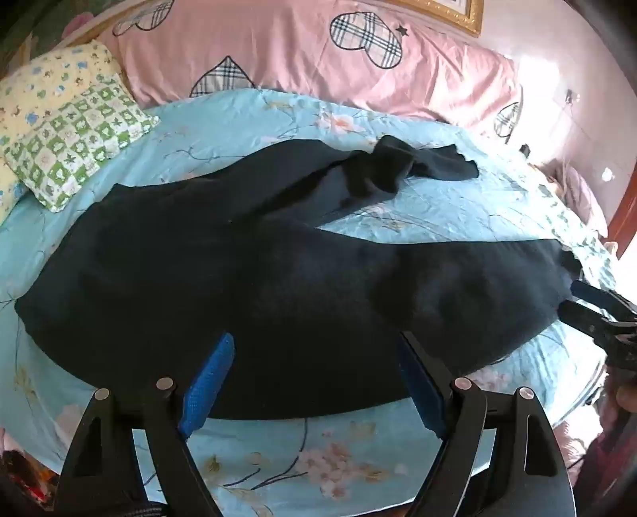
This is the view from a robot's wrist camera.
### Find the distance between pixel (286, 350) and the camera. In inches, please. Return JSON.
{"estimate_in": 6.3}

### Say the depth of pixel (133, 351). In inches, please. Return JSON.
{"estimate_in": 5.8}

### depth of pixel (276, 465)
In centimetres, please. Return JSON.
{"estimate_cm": 10.8}

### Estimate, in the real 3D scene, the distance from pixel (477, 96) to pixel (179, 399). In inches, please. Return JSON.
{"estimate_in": 37.1}

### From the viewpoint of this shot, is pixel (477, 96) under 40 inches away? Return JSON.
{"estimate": true}

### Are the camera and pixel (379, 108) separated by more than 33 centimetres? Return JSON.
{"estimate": true}

